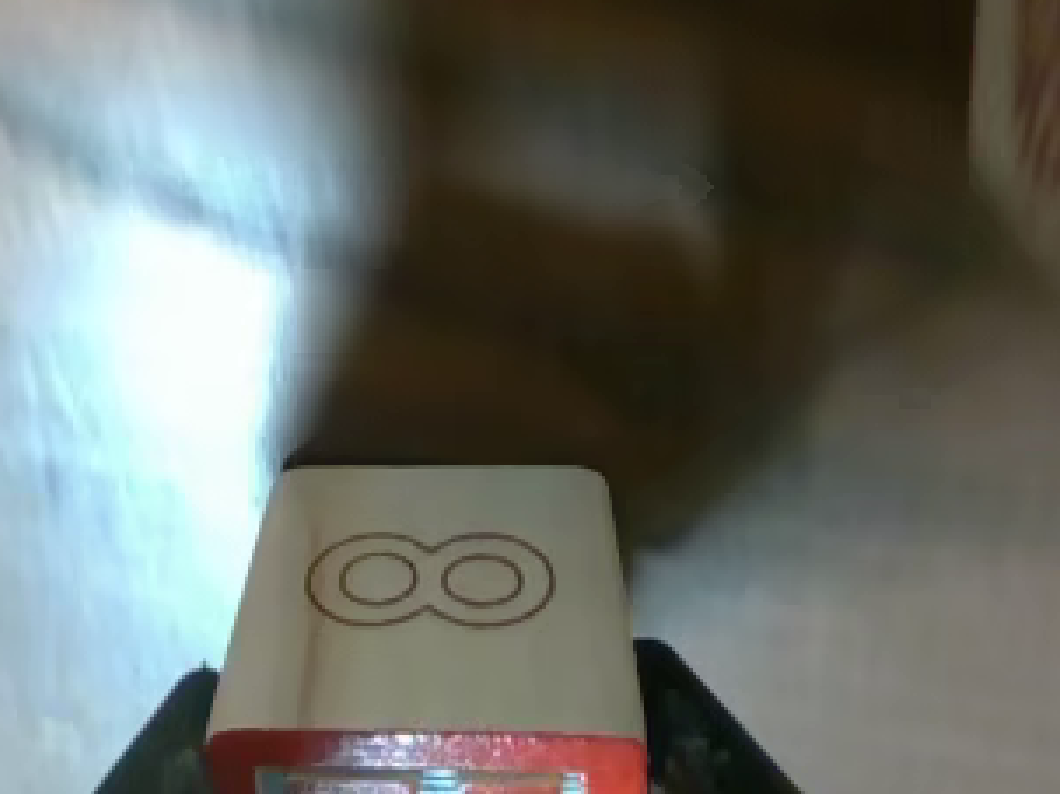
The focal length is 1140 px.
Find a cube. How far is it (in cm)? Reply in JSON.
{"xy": [428, 701], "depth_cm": 7.7}
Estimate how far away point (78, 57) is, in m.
0.087
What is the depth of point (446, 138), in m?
0.087
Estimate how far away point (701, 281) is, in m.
0.091
